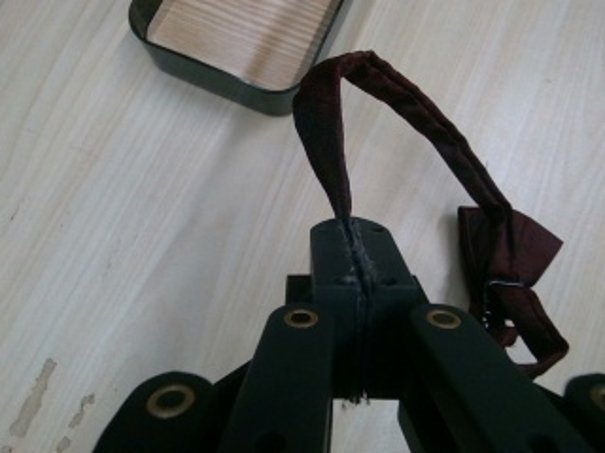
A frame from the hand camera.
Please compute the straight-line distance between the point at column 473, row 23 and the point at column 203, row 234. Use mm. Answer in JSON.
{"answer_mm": 203}
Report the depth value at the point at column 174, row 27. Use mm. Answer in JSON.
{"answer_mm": 229}
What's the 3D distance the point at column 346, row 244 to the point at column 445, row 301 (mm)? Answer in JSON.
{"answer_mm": 134}
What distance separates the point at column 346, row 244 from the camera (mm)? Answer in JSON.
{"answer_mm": 106}
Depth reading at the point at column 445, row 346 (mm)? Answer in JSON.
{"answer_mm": 66}
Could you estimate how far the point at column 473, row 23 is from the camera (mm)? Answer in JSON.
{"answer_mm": 245}
